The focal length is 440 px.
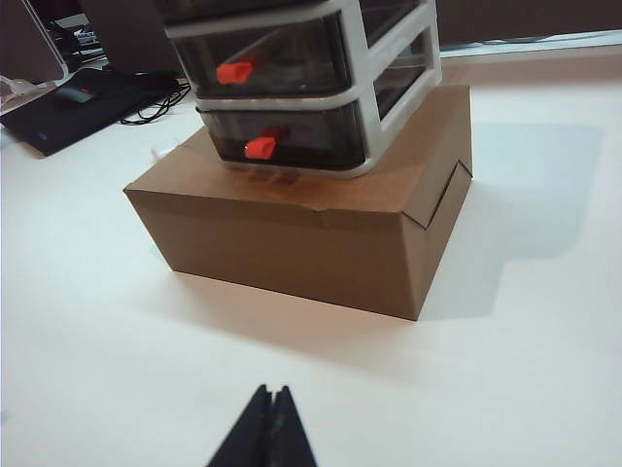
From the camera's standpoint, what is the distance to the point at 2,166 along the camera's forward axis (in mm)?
769

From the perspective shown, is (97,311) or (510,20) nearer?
(97,311)

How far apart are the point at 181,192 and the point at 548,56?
50.4 centimetres

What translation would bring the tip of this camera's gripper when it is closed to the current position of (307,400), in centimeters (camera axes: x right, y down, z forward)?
(0.3, 6.5, 17.3)

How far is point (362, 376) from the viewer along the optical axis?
0.273 meters

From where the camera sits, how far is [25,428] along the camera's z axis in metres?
0.305

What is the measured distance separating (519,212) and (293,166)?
18.7 centimetres

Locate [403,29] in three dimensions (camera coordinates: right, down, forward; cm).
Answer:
(5.9, -13.8, 30.3)

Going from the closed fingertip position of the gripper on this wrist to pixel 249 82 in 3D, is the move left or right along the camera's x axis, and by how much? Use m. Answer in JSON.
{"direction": "left", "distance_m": 0.034}

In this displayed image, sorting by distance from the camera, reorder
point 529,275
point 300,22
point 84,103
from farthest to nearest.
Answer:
point 84,103 > point 529,275 > point 300,22

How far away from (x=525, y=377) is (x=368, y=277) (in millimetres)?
105

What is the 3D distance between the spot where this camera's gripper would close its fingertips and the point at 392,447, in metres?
0.166

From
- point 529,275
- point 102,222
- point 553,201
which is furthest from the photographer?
point 102,222

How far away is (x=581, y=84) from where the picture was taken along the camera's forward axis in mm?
493

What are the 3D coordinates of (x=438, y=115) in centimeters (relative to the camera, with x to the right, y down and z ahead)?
(8.9, -8.5, 32.4)

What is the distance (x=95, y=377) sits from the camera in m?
0.328

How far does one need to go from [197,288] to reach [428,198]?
0.209 metres

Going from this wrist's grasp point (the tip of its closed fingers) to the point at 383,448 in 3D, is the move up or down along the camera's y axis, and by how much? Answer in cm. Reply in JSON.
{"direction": "down", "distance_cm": 7.7}

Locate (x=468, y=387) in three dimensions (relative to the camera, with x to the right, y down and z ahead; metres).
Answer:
(0.086, 0.088, 0.250)

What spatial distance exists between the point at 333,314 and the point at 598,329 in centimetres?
16.3

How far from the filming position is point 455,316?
29.1 cm

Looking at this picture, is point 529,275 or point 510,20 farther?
point 510,20

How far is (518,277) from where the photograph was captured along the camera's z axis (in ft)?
0.995

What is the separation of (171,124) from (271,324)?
0.515 m

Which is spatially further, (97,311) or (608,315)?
(97,311)

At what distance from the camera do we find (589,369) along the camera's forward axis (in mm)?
241

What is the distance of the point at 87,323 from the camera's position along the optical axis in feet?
1.245
